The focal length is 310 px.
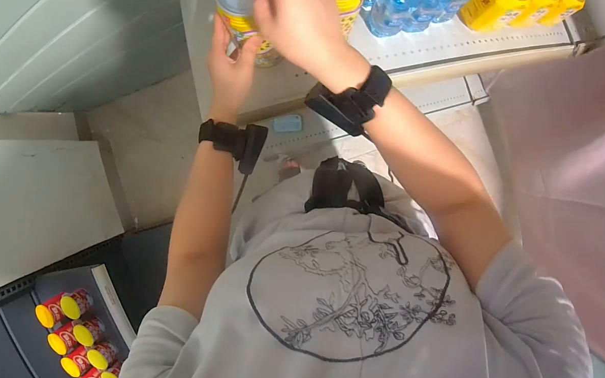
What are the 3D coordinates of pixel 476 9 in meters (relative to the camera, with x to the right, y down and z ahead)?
(0.332, -0.315, 0.440)

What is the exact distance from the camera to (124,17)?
1.992 feet

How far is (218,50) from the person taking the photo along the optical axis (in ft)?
1.20

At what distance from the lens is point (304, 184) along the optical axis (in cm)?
42.1

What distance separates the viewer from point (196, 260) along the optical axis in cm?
32.9

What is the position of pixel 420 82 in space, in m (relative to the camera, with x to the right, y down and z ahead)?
(0.238, -0.204, 0.564)

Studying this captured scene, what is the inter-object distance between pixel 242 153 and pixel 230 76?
4.03 inches

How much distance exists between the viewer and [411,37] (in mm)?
498

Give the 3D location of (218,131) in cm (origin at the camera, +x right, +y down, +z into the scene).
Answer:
(-10.3, -6.9, 36.8)

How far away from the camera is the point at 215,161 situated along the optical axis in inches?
14.41

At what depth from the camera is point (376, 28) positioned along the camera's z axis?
0.48m

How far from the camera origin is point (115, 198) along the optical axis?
1.28 m

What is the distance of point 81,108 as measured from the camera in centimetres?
109.2
